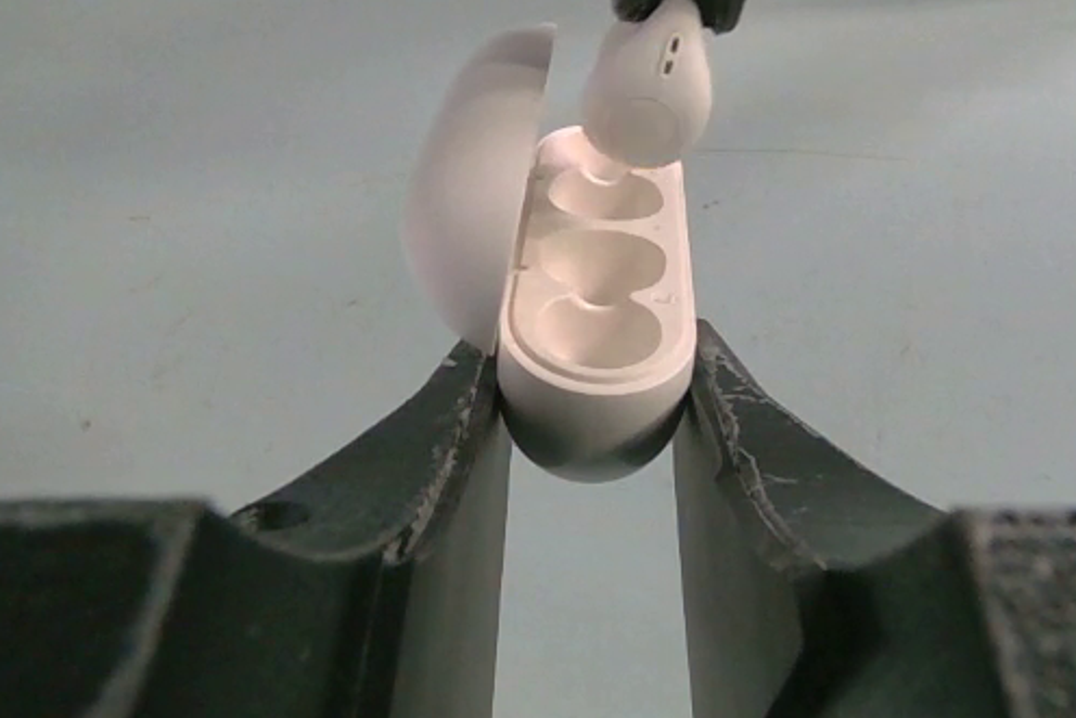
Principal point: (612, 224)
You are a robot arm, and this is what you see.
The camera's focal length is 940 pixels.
The camera defines the axes x right, y down, z forward. What's the position of the earbud relative to it in cm?
Answer: (0.4, -1.5, 11.8)
